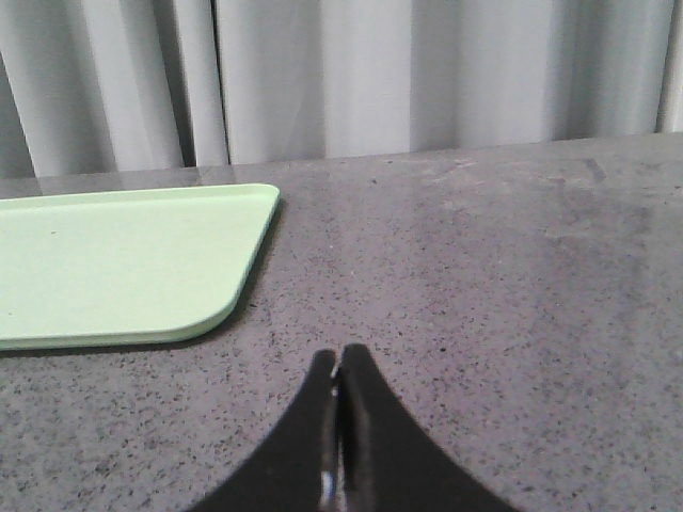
Q1. What is the lateral distance, with direction, from the gripper tips to the light green tray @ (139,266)? In centimetres, please.
A1. 15.5 cm to the left

Q2. How far forward along the tool axis does the light green tray sit relative to the gripper's fingertips? In centimetres, please.
A2. around 26.9 cm

